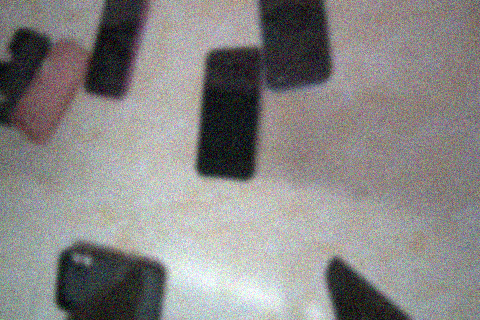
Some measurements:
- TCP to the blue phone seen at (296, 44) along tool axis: 19 centimeters
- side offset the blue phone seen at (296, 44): 7 centimeters to the right
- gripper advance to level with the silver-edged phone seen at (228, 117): 16 centimeters
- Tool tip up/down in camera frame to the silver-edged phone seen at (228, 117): Up
